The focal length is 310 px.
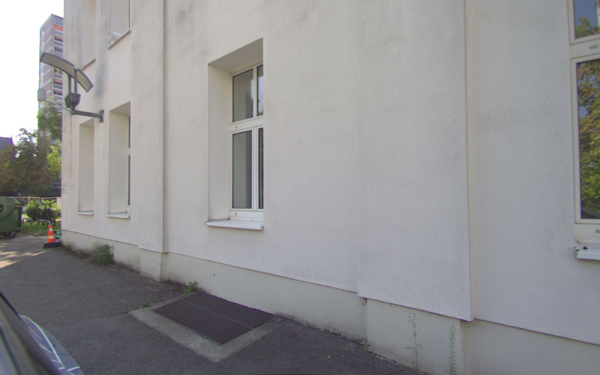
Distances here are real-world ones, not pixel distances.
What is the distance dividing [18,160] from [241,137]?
64056mm

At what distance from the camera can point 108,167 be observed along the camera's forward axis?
22.5ft

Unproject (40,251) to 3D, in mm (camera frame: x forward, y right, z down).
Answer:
(8661, -7086, 1757)

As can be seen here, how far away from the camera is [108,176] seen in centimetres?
685

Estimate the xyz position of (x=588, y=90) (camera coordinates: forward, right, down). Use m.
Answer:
(1.88, 1.77, -0.56)

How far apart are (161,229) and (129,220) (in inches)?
90.9

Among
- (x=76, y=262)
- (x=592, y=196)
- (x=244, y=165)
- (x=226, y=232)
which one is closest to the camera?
(x=592, y=196)

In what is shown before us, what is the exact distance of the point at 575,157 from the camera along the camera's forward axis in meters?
1.94

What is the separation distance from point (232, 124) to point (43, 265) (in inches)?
243

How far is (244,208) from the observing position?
16.3 ft

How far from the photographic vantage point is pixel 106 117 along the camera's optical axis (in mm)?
6887

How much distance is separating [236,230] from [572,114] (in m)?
3.90

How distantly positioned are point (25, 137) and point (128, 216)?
58.4 m

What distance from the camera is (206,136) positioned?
4.45 m

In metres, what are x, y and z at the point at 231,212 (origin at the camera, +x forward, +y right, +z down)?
(4.67, -0.96, 0.39)

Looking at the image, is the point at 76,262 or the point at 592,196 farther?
the point at 76,262

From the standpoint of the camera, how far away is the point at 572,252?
192cm

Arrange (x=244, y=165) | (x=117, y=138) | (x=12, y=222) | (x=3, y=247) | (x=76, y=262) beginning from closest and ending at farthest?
(x=244, y=165)
(x=117, y=138)
(x=76, y=262)
(x=3, y=247)
(x=12, y=222)

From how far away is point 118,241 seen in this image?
631cm

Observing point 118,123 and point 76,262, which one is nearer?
point 118,123

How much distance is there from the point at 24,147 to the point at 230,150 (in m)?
58.7

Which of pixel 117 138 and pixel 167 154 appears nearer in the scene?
pixel 167 154

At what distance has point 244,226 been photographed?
4.46 metres
